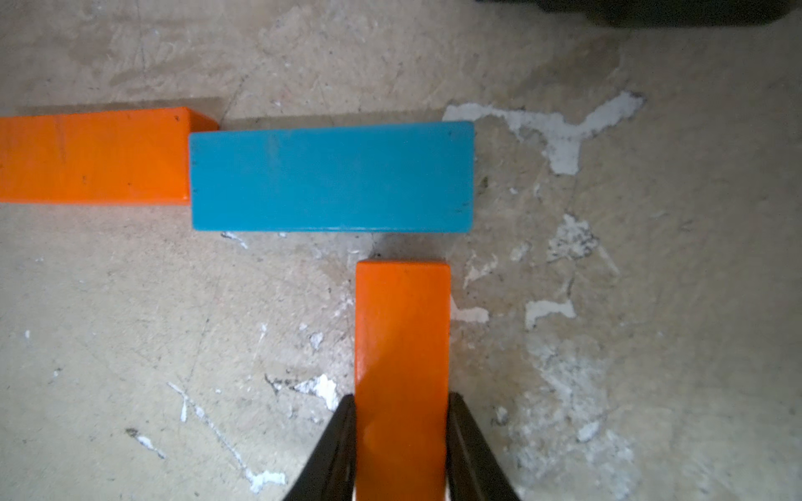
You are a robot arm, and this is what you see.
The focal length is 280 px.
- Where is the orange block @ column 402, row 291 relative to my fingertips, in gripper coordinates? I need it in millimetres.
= 1 to the right / 41 up / 7 forward
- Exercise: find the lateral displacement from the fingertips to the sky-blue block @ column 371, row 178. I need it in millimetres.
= 9 to the left
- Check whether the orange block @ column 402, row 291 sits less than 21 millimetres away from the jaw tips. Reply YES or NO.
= NO
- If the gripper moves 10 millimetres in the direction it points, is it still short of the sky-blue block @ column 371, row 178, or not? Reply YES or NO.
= YES
